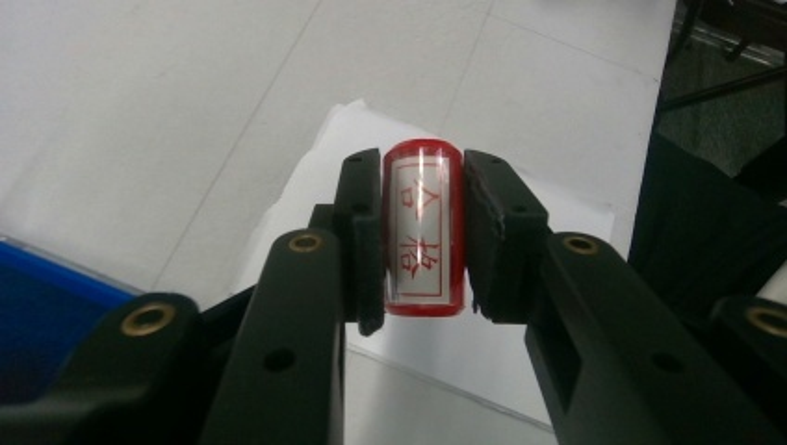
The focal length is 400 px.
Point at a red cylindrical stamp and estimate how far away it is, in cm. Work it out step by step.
Location: (422, 164)
Endpoints: (423, 139), (423, 316)
Apparent span = 316 - 139 = 177 px
Real span ~ 4.6 cm
Depth = focal length * real span / apparent span = 400 * 4.6 / 177 = 10.4 cm
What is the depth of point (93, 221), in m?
0.18
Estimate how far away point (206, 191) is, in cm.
18.8
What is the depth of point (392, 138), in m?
0.20
